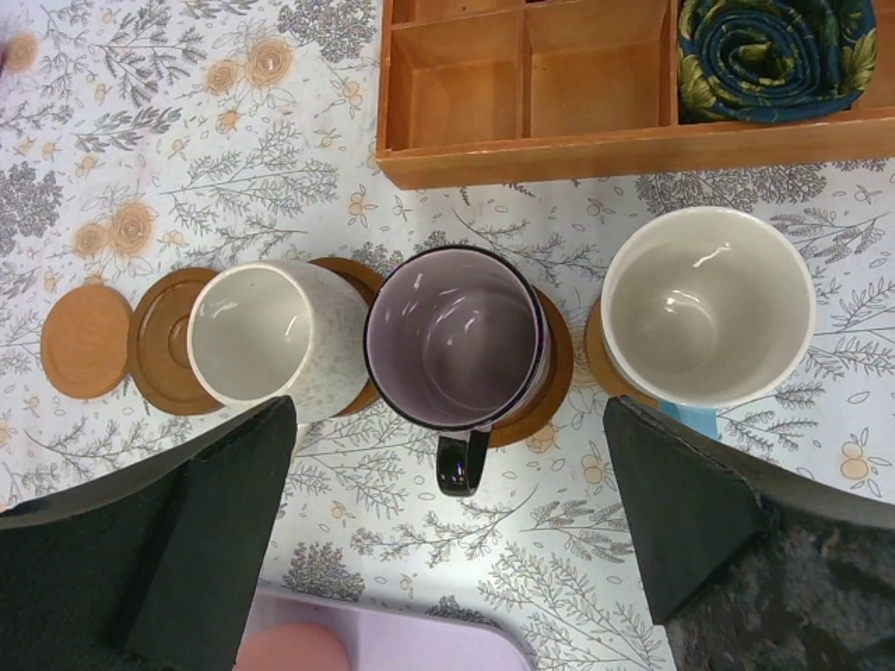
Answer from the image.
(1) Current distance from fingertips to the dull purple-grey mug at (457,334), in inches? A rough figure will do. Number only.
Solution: 8
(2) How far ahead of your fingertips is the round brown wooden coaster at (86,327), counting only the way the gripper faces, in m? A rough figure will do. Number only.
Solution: 0.20
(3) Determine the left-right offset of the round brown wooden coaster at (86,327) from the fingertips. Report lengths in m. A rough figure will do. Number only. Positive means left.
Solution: 0.29
